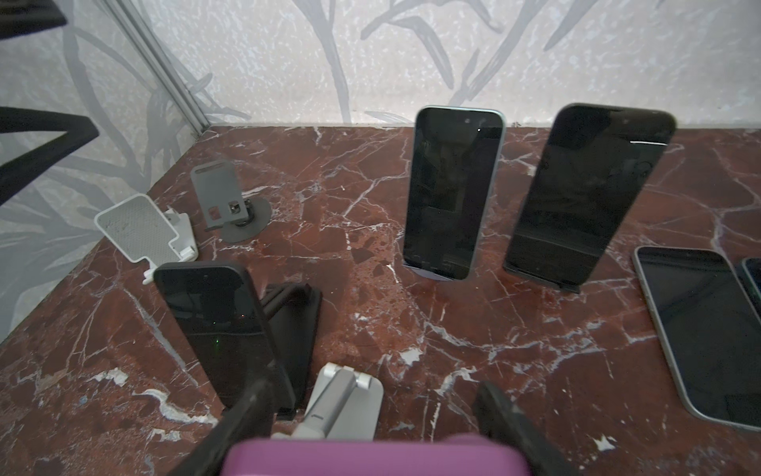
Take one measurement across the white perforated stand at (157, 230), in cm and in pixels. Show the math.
Physical size ≈ 11.0 cm
Edge pixels: (119, 250), (187, 215)
Size in pixels = sqrt((187 - 119)^2 + (250 - 215)^2) = 76 px
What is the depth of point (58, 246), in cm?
46.9
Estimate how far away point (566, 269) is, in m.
0.26
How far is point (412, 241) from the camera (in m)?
0.28
